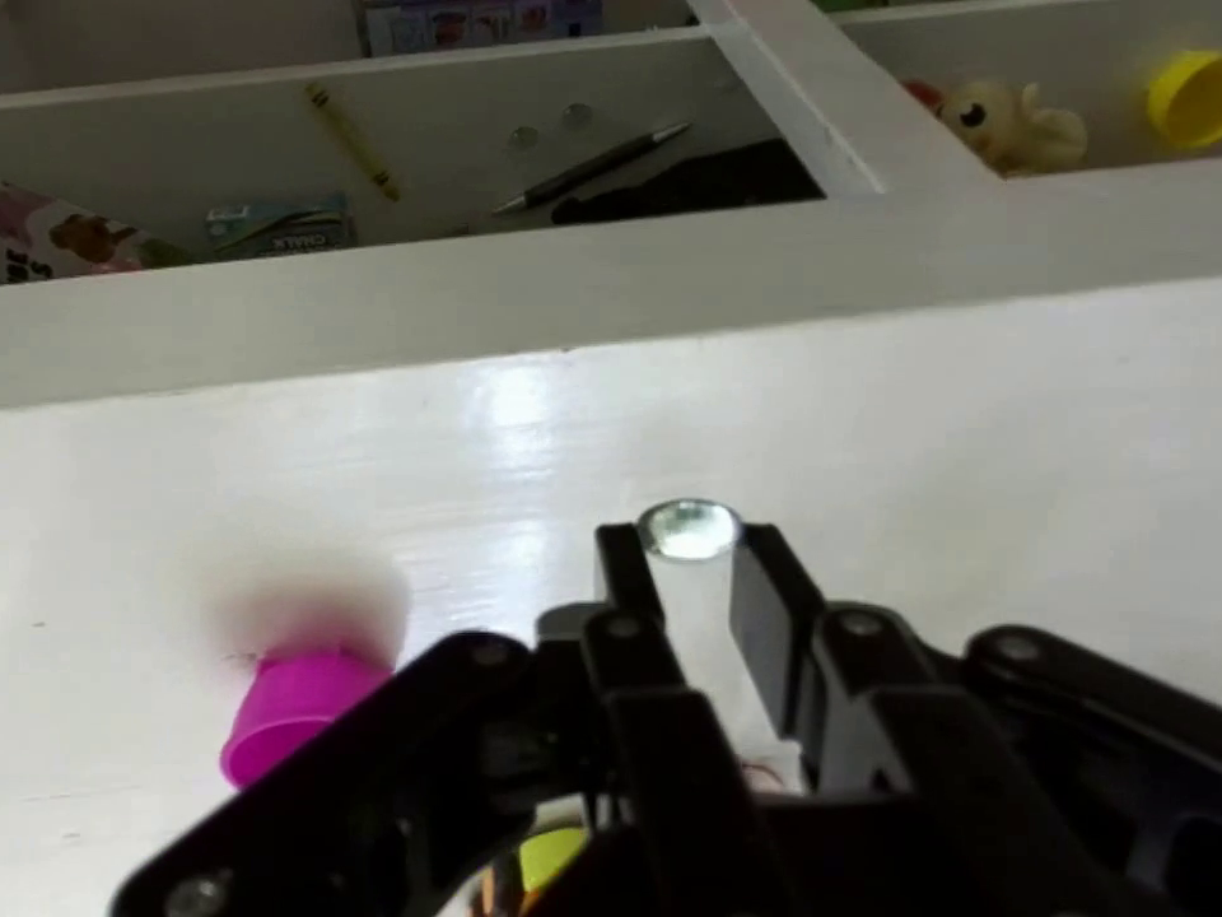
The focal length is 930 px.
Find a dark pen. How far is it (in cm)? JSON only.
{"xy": [646, 144], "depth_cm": 60.0}
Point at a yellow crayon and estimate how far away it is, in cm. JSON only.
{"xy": [340, 125], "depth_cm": 58.0}
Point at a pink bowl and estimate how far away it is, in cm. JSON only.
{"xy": [306, 689], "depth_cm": 28.9}
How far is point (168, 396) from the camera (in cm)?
23.3
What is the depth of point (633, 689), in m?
0.106
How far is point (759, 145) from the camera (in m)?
0.603
